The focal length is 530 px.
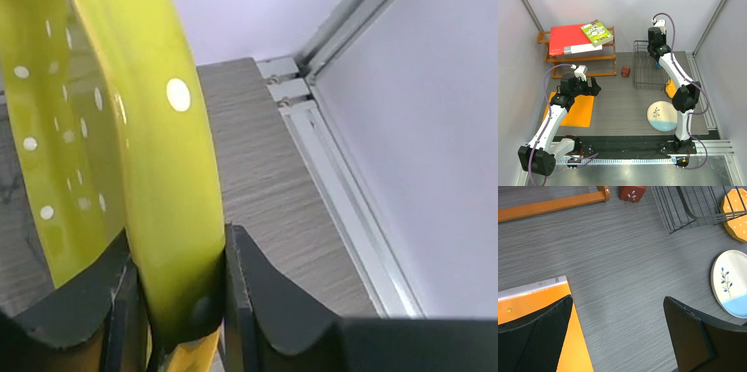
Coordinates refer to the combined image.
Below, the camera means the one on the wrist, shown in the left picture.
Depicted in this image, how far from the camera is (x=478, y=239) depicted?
532mm

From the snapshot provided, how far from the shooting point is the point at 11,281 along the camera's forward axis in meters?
0.388

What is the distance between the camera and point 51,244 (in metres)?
0.244

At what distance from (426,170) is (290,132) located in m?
0.146

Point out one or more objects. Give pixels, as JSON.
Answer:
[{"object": "lime green plate", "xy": [101, 122]}]

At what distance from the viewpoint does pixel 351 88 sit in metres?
0.613

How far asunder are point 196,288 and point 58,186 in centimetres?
15.6

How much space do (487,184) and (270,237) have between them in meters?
0.207

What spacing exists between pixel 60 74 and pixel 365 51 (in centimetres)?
42.8

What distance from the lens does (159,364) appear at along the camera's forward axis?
0.114 m

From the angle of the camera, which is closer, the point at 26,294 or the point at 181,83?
the point at 181,83

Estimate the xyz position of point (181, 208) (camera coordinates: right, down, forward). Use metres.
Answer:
(-0.014, 0.004, 0.106)

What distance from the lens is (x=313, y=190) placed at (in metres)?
0.544

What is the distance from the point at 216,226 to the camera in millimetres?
112

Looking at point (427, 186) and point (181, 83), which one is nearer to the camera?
point (181, 83)

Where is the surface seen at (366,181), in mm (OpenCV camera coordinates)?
(135, -6, 622)

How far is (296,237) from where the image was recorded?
512 millimetres
